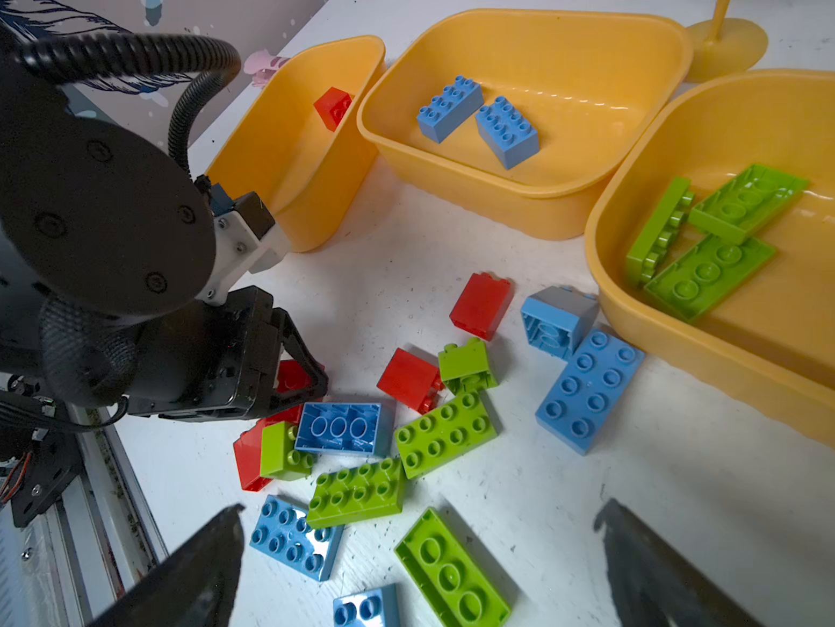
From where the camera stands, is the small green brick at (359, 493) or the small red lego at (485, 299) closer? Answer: small green brick
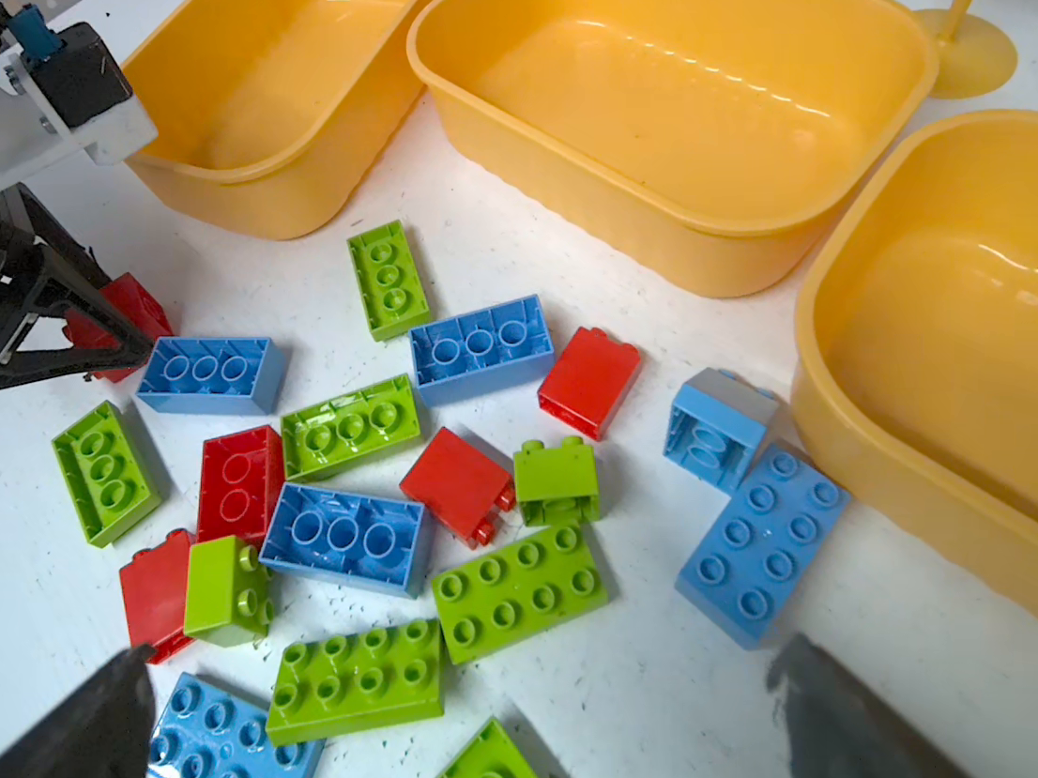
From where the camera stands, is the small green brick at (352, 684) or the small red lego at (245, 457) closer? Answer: small green brick
